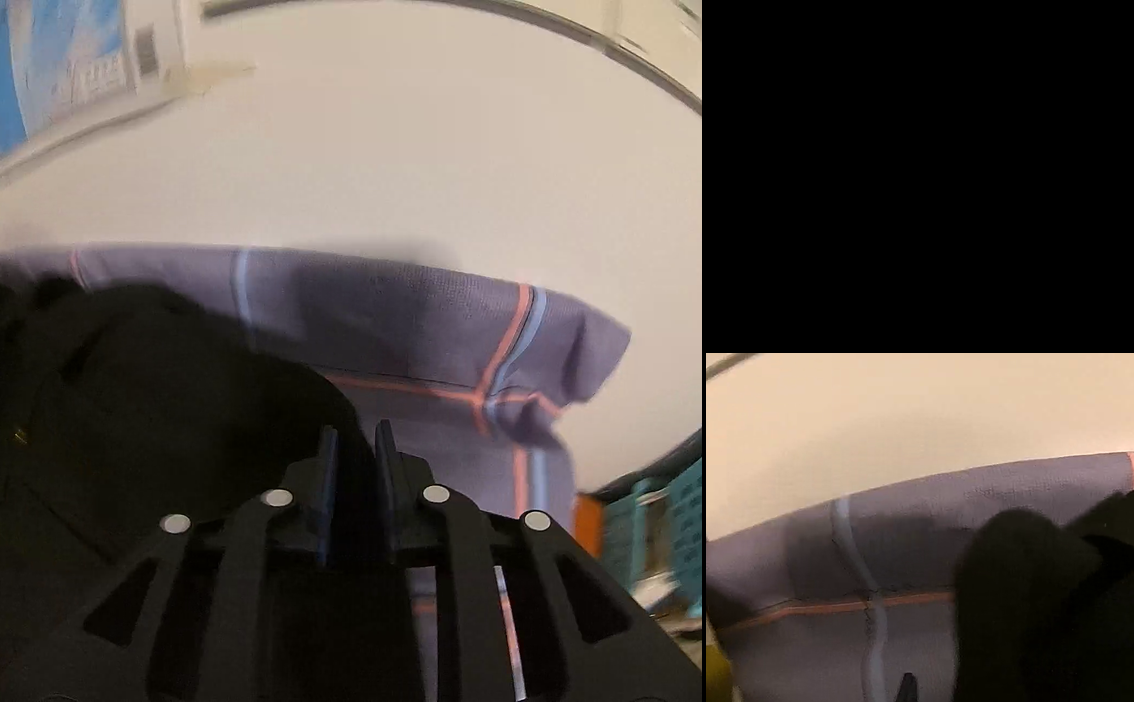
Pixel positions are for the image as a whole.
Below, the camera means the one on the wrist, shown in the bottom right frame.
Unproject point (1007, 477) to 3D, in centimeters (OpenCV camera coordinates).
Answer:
(4.2, -2.5, 16.0)

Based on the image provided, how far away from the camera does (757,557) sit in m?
0.170

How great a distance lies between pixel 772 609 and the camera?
7.06 inches

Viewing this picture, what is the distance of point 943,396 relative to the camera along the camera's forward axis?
14.3cm

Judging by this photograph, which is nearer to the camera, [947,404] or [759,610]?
[947,404]

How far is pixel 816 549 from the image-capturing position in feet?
0.552

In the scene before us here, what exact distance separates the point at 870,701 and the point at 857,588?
0.199ft

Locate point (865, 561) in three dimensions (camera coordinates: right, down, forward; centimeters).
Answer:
(-2.8, 1.7, 17.0)

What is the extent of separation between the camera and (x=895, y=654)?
0.155 meters

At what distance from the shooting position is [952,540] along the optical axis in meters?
0.166

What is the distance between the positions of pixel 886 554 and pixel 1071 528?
0.314ft

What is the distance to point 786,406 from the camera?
0.138 meters

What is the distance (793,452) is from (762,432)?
1.9 cm

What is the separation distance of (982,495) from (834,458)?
7.4 centimetres

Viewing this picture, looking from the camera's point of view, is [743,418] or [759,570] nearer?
[743,418]

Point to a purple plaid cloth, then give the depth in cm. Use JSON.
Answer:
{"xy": [845, 560], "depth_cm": 17.0}

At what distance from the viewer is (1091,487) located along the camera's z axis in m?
0.159
